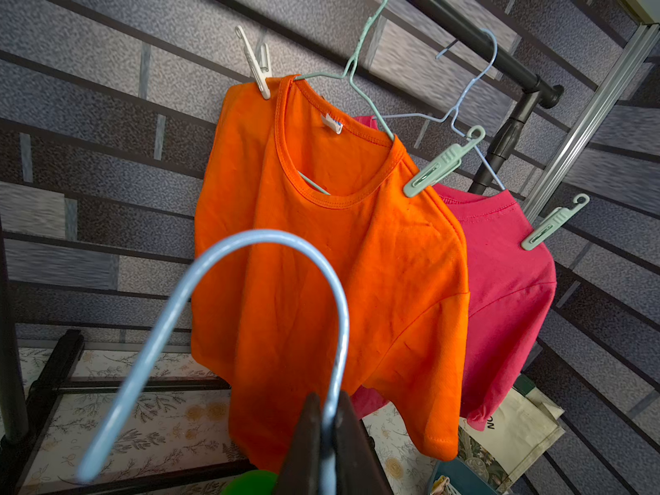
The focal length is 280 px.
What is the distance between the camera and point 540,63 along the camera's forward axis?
60.6cm

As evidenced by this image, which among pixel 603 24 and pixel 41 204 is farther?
pixel 603 24

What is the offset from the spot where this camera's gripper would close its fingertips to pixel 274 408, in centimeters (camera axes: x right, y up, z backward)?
(-9.4, -21.3, -38.9)

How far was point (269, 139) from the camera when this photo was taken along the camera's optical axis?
353 mm

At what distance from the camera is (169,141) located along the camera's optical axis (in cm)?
45.9

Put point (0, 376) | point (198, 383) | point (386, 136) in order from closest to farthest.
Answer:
point (386, 136), point (0, 376), point (198, 383)

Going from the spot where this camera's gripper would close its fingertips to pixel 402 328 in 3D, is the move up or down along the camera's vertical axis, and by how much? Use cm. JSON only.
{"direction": "down", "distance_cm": 2.6}

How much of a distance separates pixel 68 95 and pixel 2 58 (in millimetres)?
70

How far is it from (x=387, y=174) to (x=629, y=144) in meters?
0.71

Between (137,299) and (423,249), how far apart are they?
590mm

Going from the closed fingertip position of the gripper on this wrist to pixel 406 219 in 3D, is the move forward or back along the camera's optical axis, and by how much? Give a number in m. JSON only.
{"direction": "forward", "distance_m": 0.173}

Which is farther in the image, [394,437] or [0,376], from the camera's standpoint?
[394,437]

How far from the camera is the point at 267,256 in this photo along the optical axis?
398 mm

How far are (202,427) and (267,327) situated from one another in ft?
0.81

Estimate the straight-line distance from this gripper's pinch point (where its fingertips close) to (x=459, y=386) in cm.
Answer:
19.5

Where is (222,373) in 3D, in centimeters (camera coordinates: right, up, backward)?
(-23.0, -25.1, -59.0)

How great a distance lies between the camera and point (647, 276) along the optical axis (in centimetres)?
56.5

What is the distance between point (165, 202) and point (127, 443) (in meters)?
0.39

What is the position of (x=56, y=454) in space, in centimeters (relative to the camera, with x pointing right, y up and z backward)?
(-41.1, -29.0, -40.7)

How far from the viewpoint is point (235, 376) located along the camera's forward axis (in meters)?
0.48

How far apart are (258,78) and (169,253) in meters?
0.37

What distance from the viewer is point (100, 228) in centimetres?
48.9

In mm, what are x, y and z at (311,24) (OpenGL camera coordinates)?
(-31, 340, -450)

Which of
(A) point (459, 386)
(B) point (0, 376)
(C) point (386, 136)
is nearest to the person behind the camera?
(A) point (459, 386)

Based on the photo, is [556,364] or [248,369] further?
[556,364]

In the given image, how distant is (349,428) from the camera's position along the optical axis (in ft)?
0.24

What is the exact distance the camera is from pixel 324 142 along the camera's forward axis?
33.0 cm
